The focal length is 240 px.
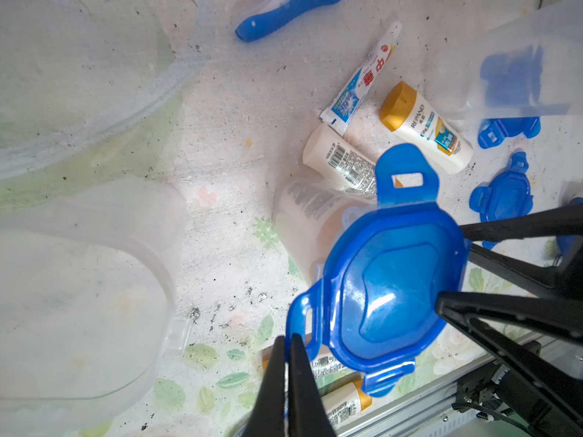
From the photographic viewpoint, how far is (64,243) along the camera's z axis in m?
0.19

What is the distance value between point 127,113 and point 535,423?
2.167ft

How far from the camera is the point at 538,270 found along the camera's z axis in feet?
0.53

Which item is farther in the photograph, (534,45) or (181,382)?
(181,382)

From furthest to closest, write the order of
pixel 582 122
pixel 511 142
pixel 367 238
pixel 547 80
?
pixel 582 122 > pixel 511 142 > pixel 547 80 > pixel 367 238

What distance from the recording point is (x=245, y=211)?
23.2 cm

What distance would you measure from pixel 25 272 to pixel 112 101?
141 millimetres

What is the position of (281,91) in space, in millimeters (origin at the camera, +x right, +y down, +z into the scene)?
(-9, -105, 214)

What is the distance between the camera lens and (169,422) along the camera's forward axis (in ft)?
0.87

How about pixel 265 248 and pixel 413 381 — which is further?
pixel 413 381

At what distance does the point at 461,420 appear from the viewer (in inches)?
18.12

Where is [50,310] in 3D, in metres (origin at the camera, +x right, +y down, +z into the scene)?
(-0.198, 0.070, 0.203)

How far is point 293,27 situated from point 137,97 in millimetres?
137

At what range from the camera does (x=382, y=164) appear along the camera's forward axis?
0.355 feet

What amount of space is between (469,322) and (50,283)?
294mm

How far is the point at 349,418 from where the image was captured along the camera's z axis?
353 mm

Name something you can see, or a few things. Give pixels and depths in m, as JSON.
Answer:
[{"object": "blue four-tabbed plastic lid", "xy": [391, 288], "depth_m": 0.120}]

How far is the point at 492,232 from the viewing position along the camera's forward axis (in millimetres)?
156
